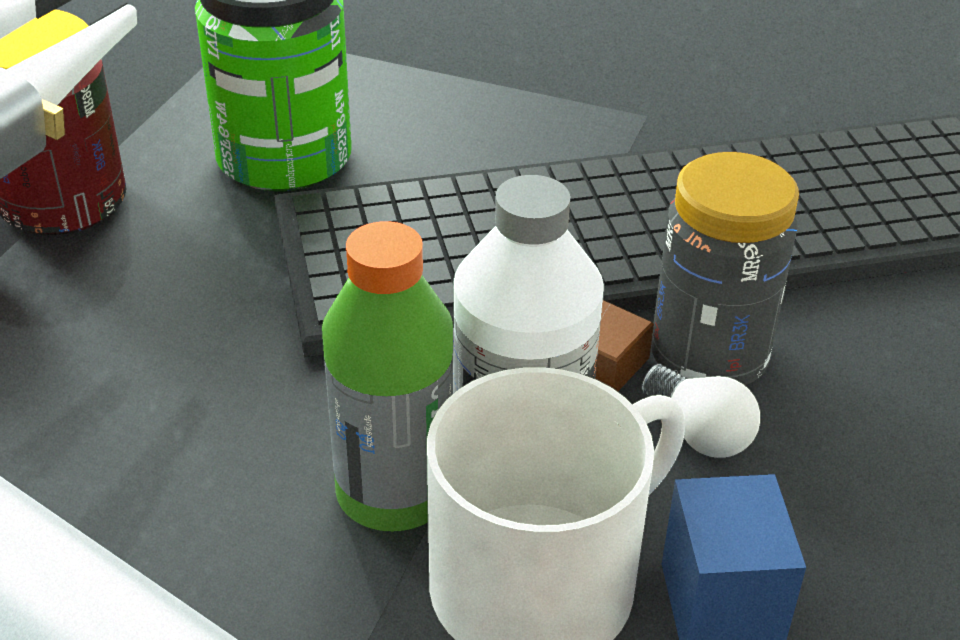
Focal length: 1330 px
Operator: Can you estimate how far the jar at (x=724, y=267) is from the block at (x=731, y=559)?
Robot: Roughly 5.9in
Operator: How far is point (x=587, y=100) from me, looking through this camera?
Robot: Roughly 34.4in
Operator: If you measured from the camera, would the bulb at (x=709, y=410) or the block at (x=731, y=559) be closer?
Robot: The block
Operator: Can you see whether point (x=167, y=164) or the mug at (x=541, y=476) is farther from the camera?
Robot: Point (x=167, y=164)
